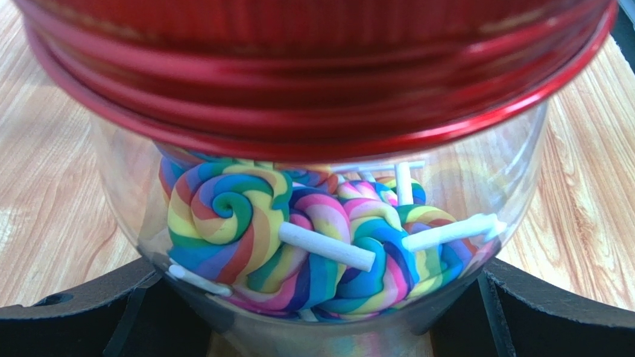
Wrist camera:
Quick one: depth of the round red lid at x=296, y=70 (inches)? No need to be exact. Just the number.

2

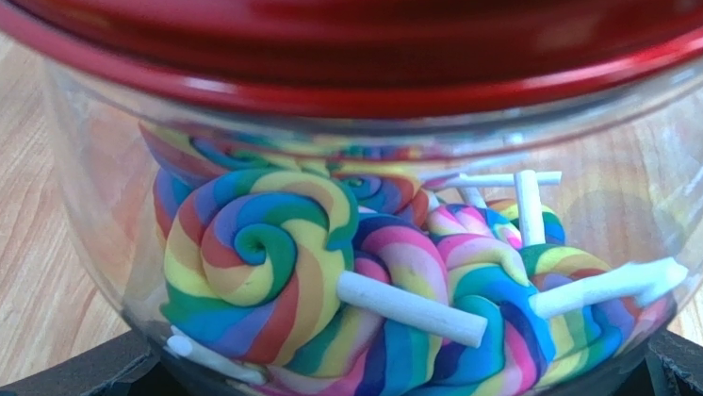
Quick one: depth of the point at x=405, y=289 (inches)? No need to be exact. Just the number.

3

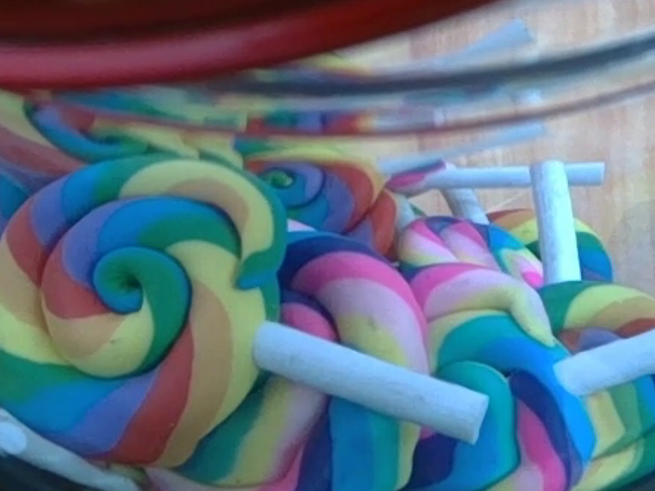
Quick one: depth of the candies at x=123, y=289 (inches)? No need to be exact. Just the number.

3

